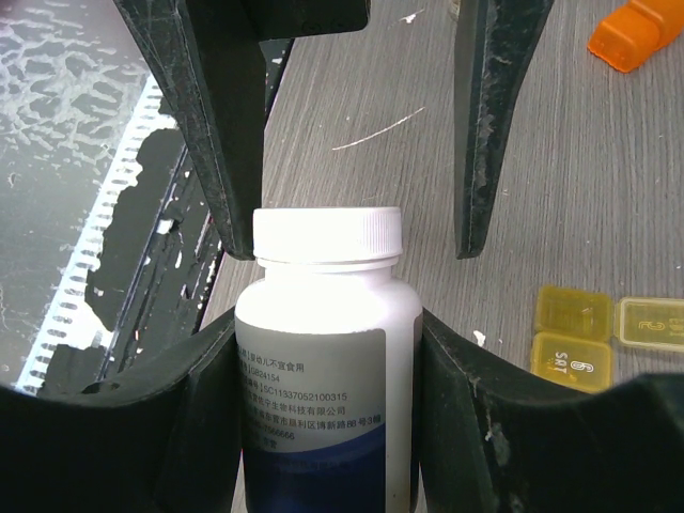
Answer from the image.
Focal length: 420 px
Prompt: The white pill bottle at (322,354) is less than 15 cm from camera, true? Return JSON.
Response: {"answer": true}

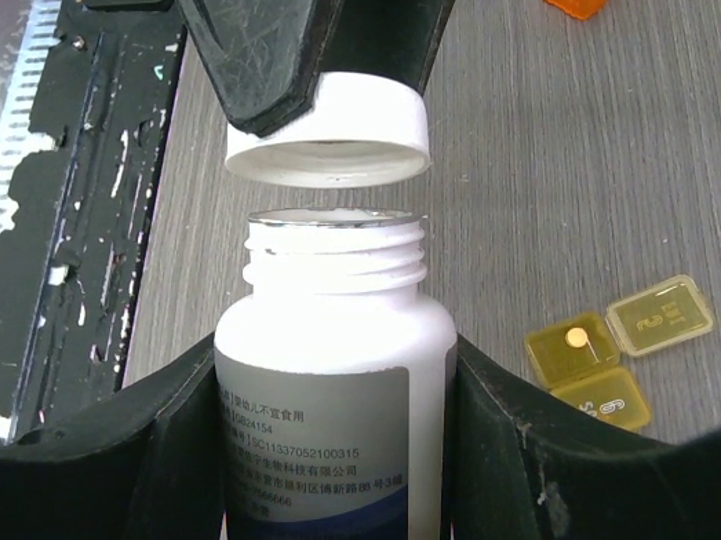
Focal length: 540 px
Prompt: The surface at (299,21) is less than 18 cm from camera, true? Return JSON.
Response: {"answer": true}

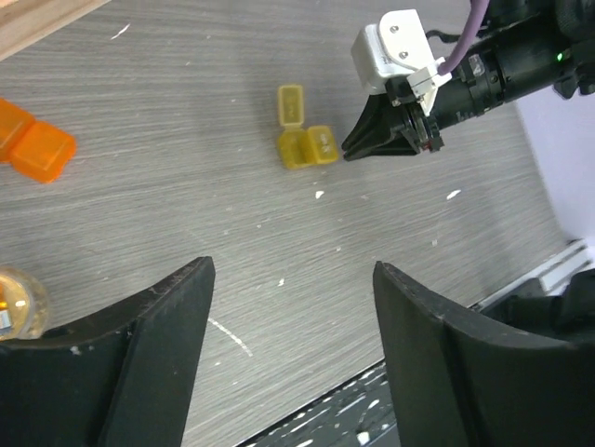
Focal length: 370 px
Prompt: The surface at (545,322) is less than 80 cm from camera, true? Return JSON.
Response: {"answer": true}

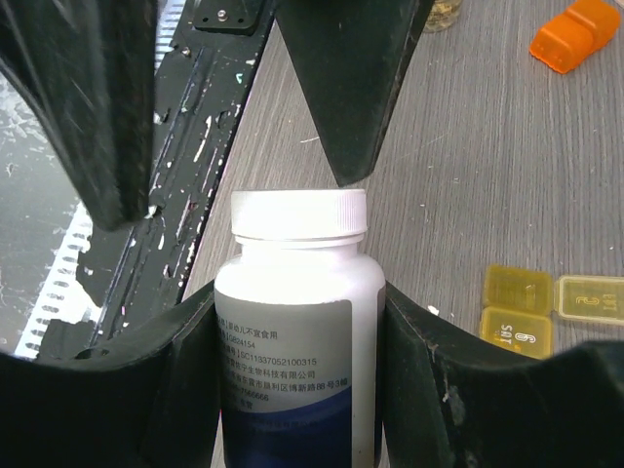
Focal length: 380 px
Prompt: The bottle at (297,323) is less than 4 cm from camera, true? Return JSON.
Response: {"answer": false}

